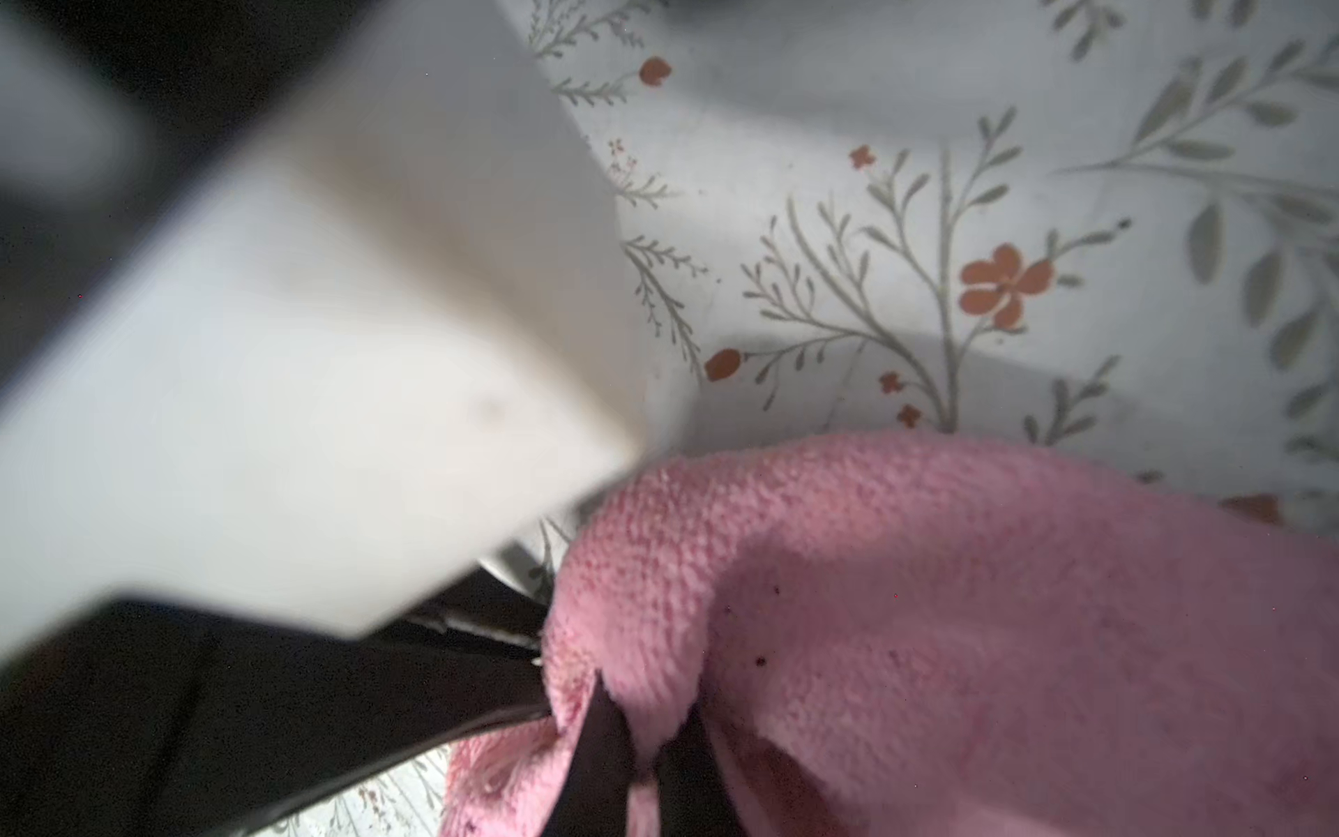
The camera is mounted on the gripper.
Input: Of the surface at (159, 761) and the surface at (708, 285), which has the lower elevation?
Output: The surface at (708, 285).
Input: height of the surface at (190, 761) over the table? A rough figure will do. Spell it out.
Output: Eight centimetres.
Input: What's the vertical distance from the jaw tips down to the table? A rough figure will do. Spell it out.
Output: Two centimetres.
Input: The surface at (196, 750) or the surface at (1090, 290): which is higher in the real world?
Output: The surface at (196, 750).
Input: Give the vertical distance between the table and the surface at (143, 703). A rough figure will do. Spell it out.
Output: Eight centimetres.
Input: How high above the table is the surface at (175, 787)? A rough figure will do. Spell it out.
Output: Eight centimetres.
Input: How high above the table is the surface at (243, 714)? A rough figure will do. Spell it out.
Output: Seven centimetres.
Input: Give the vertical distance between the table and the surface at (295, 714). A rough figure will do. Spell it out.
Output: Seven centimetres.
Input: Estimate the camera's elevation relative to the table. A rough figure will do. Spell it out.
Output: Ten centimetres.
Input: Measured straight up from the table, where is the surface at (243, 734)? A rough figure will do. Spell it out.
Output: Seven centimetres.
